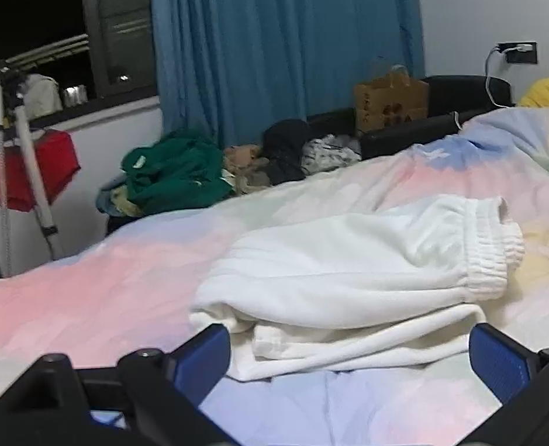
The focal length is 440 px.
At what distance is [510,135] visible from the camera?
2.979ft

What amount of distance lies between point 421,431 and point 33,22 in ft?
8.074

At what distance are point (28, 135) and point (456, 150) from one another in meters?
1.301

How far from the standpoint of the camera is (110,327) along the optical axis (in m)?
0.514

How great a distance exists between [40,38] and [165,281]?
6.645 feet

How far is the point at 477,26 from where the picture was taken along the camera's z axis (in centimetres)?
165.0

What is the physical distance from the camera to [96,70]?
77.01 inches

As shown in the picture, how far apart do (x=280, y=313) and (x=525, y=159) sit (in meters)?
0.649

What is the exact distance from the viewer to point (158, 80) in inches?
71.86

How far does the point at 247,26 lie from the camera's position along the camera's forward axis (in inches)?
71.20

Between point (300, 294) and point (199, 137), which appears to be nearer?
point (300, 294)

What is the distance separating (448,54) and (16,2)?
230.1 centimetres

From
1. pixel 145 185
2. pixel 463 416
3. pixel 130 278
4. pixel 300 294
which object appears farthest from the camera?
pixel 145 185

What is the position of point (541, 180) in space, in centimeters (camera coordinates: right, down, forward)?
(46.6, -8.0, 66.0)

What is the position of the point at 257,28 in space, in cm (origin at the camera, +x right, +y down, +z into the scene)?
(-10.2, -86.9, 181.7)

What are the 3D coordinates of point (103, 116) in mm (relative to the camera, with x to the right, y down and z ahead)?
(-810, -491, 1873)

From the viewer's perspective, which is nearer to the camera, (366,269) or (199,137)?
(366,269)

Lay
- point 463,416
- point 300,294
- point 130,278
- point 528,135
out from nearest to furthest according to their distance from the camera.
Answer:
point 463,416
point 300,294
point 130,278
point 528,135

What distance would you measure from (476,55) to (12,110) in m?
1.891

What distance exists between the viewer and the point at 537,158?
772 millimetres

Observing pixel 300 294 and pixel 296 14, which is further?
pixel 296 14

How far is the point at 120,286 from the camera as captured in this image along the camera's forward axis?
2.006ft

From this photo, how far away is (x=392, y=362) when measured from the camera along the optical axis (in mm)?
342
